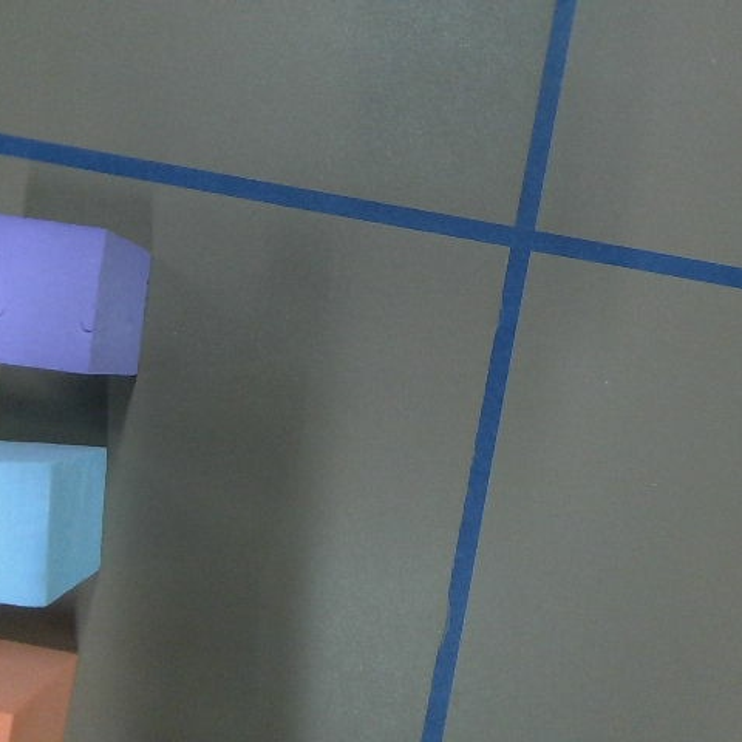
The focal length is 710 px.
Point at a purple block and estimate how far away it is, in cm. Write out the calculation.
Position in the image: (47, 294)
Endpoints: (37, 367), (56, 223)
Span in the image = sqrt((56 - 37)**2 + (367 - 223)**2) = 145 px
Actual span ~ 5.9 cm
Distance = focal length * actual span / span in the image = 710 * 5.9 / 145 = 28.9 cm
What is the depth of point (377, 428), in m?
0.353
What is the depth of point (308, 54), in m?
0.353
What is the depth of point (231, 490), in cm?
35.1
